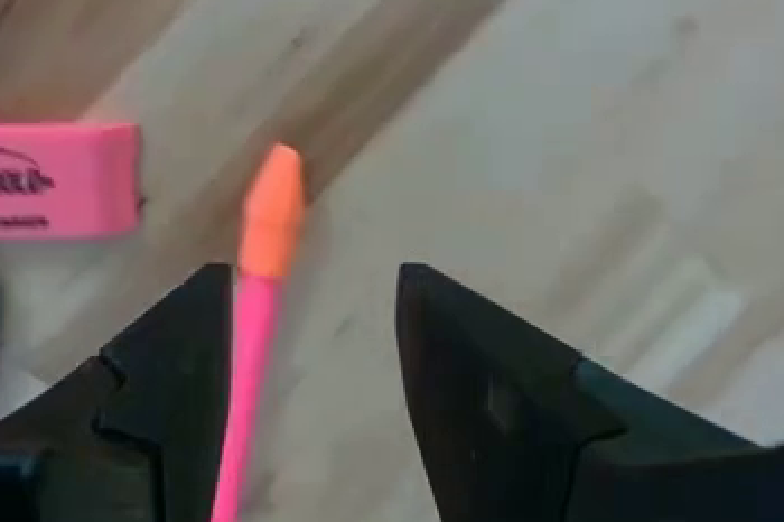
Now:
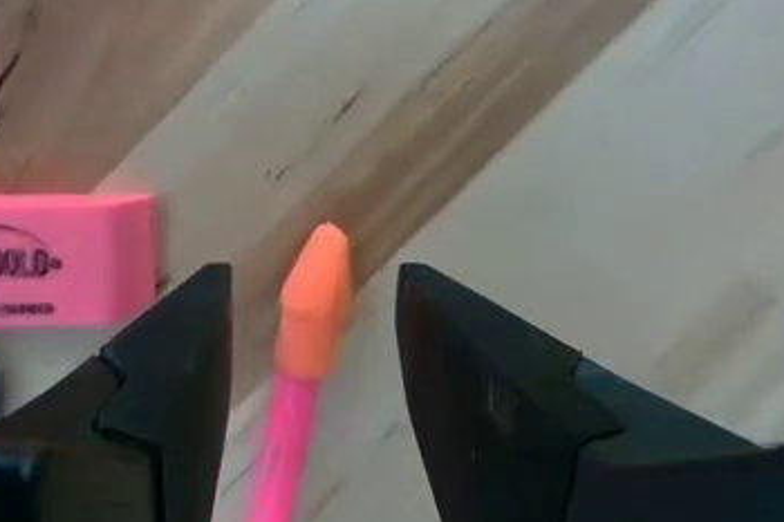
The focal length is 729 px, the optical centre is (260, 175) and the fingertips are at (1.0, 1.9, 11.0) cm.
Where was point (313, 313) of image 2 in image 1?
[274, 221]
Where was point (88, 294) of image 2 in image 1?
[78, 209]
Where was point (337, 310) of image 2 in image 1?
[294, 218]
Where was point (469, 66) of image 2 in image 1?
[401, 6]
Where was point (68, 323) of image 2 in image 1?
[60, 235]
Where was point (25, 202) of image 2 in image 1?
[21, 129]
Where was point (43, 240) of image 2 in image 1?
[37, 162]
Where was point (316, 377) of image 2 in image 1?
[278, 278]
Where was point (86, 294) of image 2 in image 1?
[76, 209]
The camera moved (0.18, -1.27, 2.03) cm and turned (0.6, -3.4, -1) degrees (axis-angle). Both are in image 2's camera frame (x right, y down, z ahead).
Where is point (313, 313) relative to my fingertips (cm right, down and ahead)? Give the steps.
In image 1: (274, 221)
Lens distortion: small
With the camera's turn undone = (274, 221) rotated by (-0.6, 3.4, 1) degrees = (317, 229)
Shift in y = 229 − 313 = -84 px
Pixels from centre = 229 − 175 = 54 px
Depth = (focal length × move down − pixels from centre × move ahead) ÷ shift = (729 × (-1.27) − 54 × 2.03) ÷ (-84) = (-925.83 − 109.62) ÷ (-84) = -1035.45 ÷ (-84) = 12.3 cm
Right of the camera = (x − centre x) × depth ÷ focal length = (313 − 260) × 12.3 ÷ 729 = 0.9 cm
Down from the camera = (y − centre y) × depth ÷ focal length = (313 − 175) × 12.3 ÷ 729 = 2.3 cm
Offset = (right, down, depth) − fingertips = (0.9, 2.3, 12.3) − (1.0, 1.9, 11.0) = (-0.1, 0.4, 1.3) cm
Between the fingers? maybe
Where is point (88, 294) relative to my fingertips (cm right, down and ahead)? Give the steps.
In image 1: (78, 209)
Lens distortion: small
With the camera's turn undone = (78, 209) rotated by (-0.6, 3.4, 1) degrees = (123, 213)
Shift in y = 213 − 294 = -81 px
Pixels from centre = 213 − 175 = 38 px
Depth = (focal length × move down − pixels from centre × move ahead) ÷ shift = (729 × (-1.27) − 38 × 2.03) ÷ (-81) = (-925.83 − 77.14) ÷ (-81) = -1002.97 ÷ (-81) = 12.4 cm
Right of the camera = (x − centre x) × depth ÷ focal length = (88 − 260) × 12.4 ÷ 729 = -2.9 cm
Down from the camera = (y − centre y) × depth ÷ focal length = (294 − 175) × 12.4 ÷ 729 = 2.0 cm
Offset = (right, down, depth) − fingertips = (-2.9, 2.0, 12.4) − (1.0, 1.9, 11.0) = (-3.9, 0.1, 1.4) cm
Between the fingers? maybe
